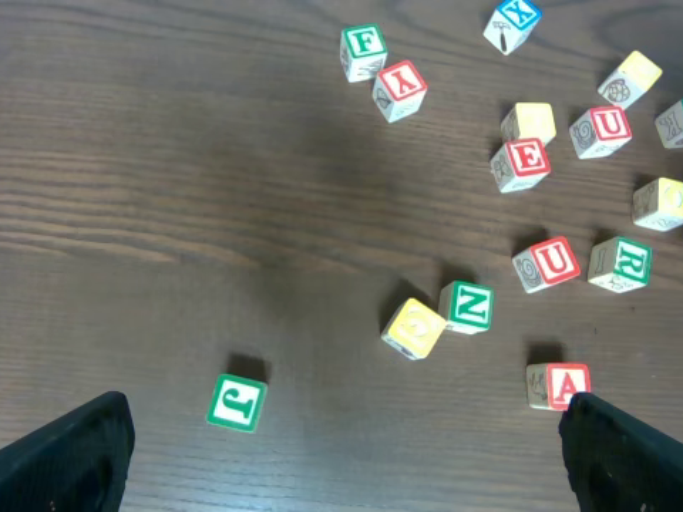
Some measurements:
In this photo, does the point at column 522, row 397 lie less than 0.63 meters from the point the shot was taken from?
yep

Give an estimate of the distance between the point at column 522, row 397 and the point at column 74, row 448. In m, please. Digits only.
0.32

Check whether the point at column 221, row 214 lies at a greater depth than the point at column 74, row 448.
yep

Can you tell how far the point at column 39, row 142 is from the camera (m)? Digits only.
0.35

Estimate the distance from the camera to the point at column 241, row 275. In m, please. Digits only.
0.34

